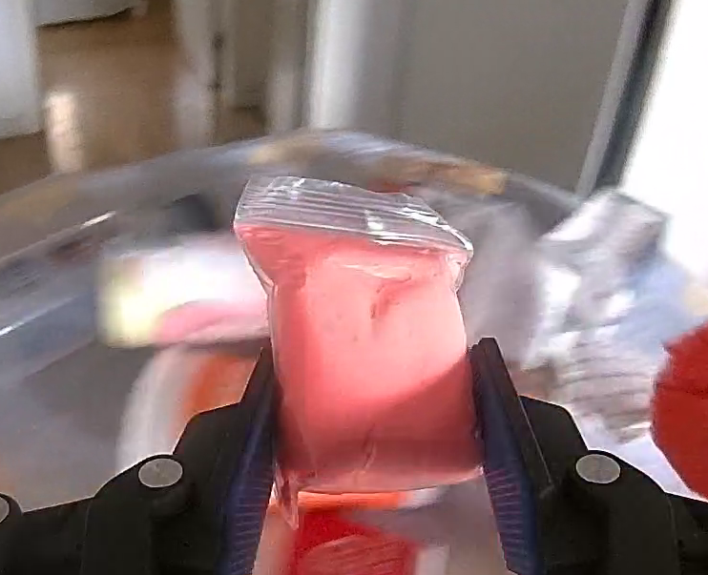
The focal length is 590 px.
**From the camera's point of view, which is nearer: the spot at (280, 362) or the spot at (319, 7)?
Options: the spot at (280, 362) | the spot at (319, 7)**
the spot at (280, 362)

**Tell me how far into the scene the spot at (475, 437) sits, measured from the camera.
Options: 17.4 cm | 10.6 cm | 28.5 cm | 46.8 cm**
10.6 cm

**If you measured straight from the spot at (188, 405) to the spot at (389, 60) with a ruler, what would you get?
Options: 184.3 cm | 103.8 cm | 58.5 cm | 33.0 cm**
103.8 cm

